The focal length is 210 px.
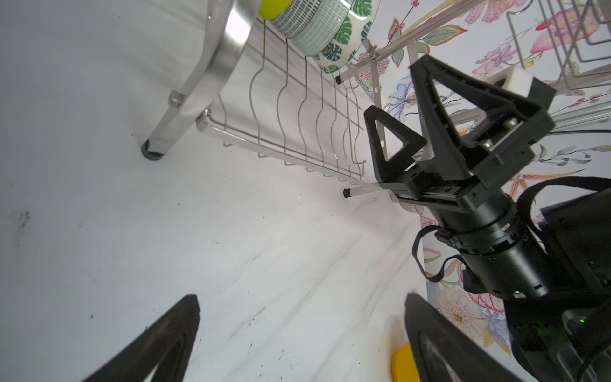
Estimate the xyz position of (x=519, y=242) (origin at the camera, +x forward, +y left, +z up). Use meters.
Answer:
(0.176, -0.179, -0.043)

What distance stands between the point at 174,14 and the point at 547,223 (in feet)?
1.23

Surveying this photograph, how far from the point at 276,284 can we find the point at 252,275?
0.04 metres

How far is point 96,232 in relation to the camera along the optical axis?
5.85 inches

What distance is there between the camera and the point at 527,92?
18.6cm

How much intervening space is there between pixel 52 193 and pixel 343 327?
35.9 centimetres

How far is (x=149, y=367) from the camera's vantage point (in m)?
0.07

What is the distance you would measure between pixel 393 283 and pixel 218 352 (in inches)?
16.86

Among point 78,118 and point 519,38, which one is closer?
point 78,118

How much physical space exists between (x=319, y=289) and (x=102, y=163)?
0.897ft

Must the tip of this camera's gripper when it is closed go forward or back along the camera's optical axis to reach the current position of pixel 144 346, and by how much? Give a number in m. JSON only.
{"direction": "back", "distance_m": 0.029}

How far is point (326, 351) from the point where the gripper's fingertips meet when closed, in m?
0.26

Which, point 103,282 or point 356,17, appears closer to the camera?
point 103,282

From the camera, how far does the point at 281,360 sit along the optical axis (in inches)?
9.49

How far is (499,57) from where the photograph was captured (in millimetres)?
512

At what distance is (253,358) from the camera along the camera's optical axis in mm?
217

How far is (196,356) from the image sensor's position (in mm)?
181

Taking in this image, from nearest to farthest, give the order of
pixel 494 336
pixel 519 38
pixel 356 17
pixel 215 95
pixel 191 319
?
pixel 191 319, pixel 215 95, pixel 356 17, pixel 519 38, pixel 494 336

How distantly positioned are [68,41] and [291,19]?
0.18 m

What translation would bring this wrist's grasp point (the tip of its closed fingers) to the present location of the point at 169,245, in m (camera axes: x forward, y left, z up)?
(0.085, 0.111, 0.004)

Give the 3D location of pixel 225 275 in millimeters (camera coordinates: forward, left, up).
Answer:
(210, 76, -82)

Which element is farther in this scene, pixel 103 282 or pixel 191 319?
pixel 103 282

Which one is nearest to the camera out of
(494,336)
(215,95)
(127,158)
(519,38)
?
(215,95)

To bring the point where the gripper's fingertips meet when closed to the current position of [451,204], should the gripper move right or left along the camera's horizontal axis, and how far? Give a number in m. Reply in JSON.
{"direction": "right", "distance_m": 0.114}

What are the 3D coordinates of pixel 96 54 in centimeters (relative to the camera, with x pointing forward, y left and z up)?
(16.4, 15.8, 9.4)

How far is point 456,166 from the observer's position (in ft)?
0.45

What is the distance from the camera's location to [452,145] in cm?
13.7
